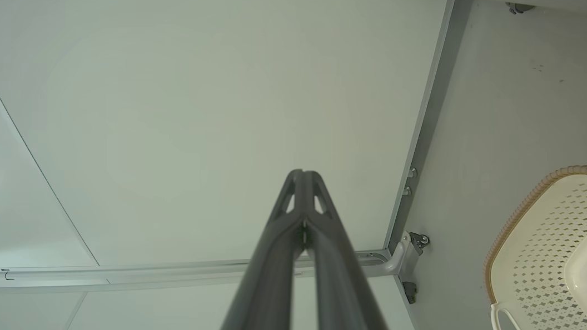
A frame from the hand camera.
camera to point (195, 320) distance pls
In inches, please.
The depth is 36.0 inches.
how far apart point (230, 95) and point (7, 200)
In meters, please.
Somewhere around 0.871 meters.
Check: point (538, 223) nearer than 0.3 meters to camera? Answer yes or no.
no
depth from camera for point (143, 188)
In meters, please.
That's 0.897 meters.
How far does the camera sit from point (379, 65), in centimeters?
Estimated at 72.1 centimeters.
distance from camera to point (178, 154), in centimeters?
Depth: 83.9 centimeters.
